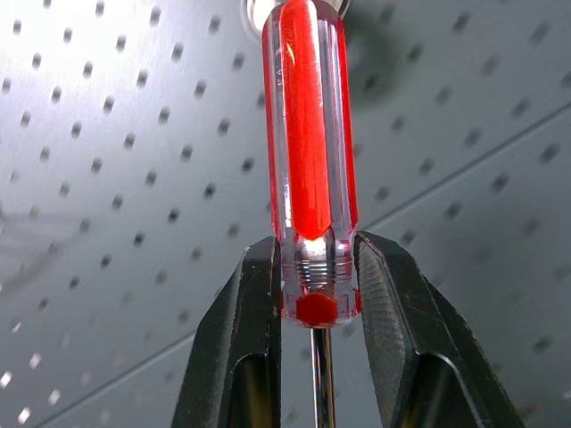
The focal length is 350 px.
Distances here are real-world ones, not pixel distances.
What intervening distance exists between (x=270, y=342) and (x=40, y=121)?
8.96 inches

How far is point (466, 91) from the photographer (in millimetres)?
179

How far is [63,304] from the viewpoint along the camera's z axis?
0.226 meters

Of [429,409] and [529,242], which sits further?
[529,242]

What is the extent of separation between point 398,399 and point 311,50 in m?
0.088

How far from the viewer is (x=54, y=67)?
211 millimetres

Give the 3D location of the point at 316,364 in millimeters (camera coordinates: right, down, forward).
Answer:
(10, 43, 103)

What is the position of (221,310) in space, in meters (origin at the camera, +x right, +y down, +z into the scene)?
(-0.012, 0.019, 0.070)

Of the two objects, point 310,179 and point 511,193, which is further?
point 511,193

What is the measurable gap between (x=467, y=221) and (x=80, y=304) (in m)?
0.235

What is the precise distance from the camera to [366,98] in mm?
188

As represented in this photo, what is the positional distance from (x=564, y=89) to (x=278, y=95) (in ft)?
0.521

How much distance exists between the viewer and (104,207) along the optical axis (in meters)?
0.215

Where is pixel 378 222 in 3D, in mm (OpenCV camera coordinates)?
(51, 3, 190)

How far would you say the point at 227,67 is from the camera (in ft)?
0.637

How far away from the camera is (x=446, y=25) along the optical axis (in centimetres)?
17.8

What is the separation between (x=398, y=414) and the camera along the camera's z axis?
65 millimetres

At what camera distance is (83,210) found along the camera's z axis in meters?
0.218

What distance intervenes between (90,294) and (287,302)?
175 mm

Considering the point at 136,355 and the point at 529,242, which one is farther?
the point at 136,355

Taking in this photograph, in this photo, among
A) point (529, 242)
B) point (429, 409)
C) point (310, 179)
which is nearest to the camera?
point (429, 409)

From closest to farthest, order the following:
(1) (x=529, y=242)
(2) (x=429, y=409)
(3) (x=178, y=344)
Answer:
(2) (x=429, y=409)
(1) (x=529, y=242)
(3) (x=178, y=344)

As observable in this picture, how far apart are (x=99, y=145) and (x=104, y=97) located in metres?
0.029
